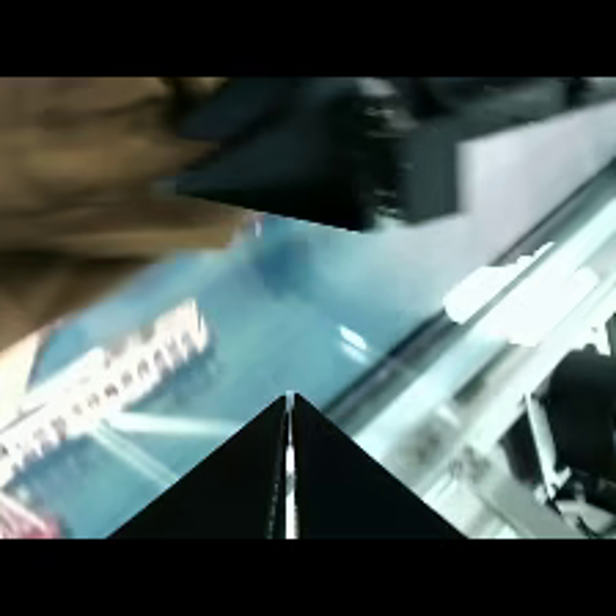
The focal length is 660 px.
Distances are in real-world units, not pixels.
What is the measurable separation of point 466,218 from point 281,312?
22.4 cm

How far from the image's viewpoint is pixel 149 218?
400mm

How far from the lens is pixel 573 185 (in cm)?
70.7

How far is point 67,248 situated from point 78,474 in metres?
0.140

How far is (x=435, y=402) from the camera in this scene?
60.1 centimetres

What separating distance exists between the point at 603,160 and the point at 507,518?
1.412 ft

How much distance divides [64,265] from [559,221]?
537 mm

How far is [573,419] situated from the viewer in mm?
665

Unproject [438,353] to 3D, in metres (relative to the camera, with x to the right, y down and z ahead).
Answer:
(0.139, 0.032, 0.604)

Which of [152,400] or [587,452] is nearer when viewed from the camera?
[152,400]

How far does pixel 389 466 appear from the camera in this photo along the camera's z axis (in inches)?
22.77

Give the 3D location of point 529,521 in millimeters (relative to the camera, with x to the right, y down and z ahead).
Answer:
(192, 161, 523)

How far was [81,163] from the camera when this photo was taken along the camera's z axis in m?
0.369

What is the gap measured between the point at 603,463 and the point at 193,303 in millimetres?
466

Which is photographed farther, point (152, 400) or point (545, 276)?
point (545, 276)

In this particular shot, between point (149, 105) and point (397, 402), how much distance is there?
32.1 centimetres

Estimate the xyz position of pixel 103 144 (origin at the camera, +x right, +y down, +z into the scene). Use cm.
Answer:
(-10.4, -9.9, 37.4)

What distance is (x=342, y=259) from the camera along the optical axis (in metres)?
0.515

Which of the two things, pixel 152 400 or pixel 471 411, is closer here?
pixel 152 400

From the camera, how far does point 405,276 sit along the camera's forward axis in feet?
1.855

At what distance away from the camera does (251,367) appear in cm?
47.9
